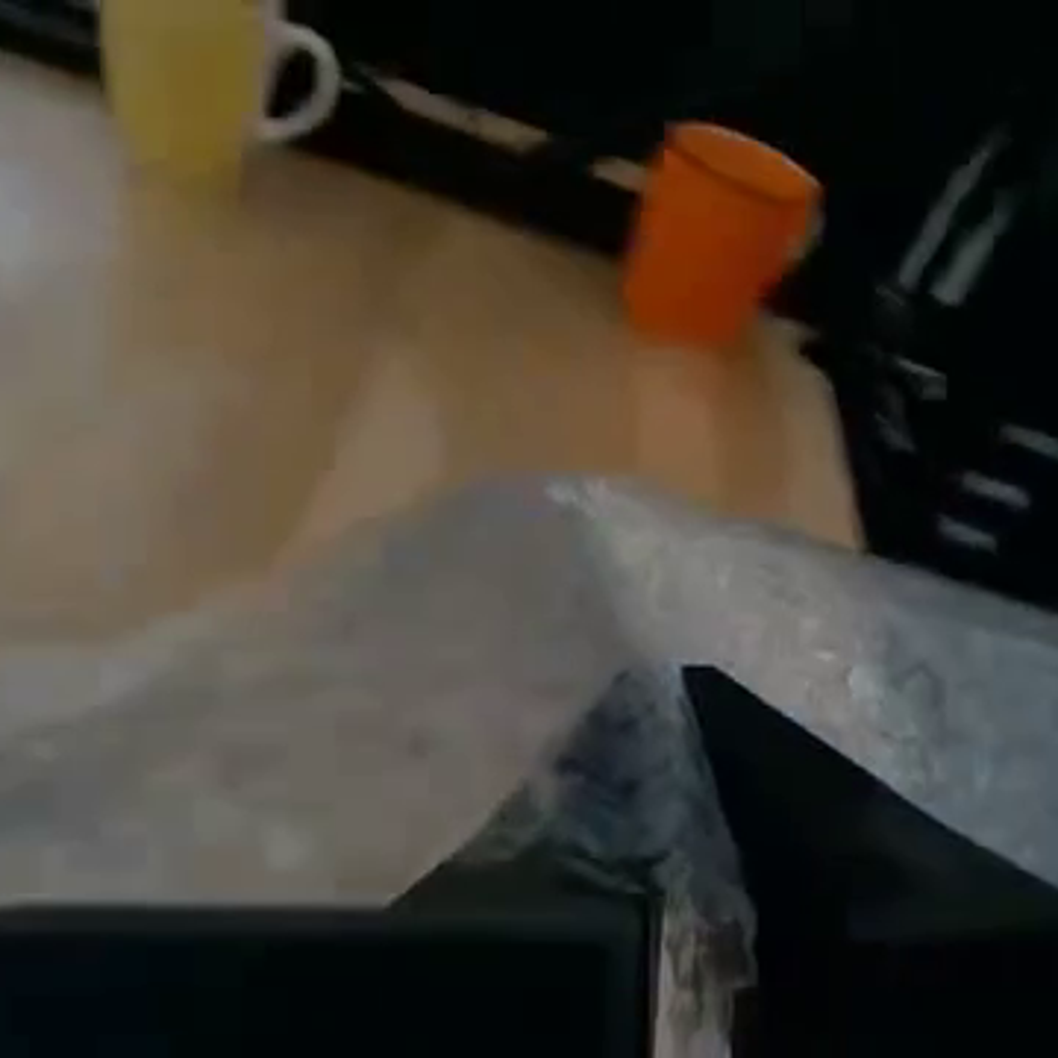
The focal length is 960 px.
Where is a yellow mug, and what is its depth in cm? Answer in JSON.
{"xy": [189, 48], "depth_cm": 47.1}
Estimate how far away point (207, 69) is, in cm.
48.1
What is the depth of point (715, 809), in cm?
8.4
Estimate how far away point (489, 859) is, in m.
0.063
